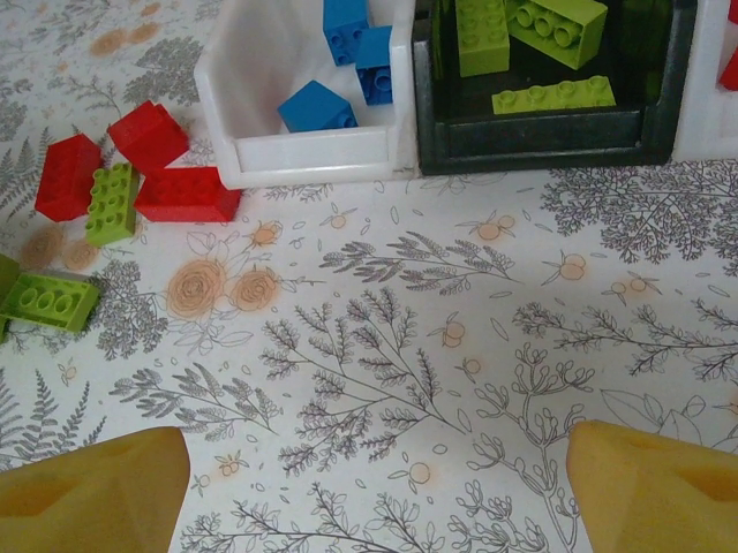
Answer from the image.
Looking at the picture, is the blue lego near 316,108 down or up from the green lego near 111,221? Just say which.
up

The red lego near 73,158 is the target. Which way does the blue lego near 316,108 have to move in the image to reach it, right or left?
left

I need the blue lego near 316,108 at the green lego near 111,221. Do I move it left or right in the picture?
left

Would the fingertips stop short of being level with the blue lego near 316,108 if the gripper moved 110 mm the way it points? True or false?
true

